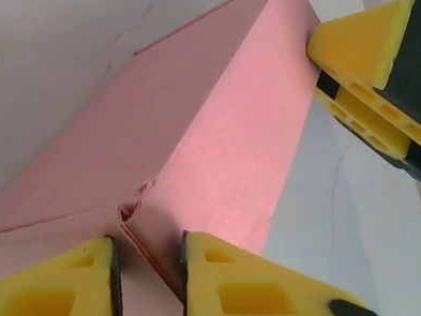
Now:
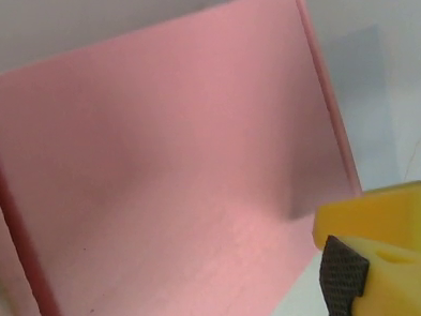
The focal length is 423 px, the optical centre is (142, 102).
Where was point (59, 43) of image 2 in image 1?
[52, 5]
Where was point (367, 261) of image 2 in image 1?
on the gripper
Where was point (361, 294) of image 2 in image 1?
on the gripper
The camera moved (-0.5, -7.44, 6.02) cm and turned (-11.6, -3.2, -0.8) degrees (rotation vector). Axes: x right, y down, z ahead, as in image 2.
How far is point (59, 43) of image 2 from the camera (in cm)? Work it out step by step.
In image 1: (52, 5)
Lens distortion: small
With the camera's turn undone = (52, 5) rotated by (11.6, 3.2, 0.8) degrees = (73, -91)
Parallax in y = -91 - 43 = -134 px
Pixels from centre = -91 - 102 = -193 px
Depth = (focal length × move down - pixels from centre × move ahead) / parallax = (423 × (-7.44) - (-193) × 6.02) / (-134) = (-3147.12 - (-1161.86)) / (-134) = -1985.26 / (-134) = 14.8 cm
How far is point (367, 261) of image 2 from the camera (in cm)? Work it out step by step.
In image 1: it moves with the camera, so can't triangulate
Depth by eye ≈ 7.6 cm
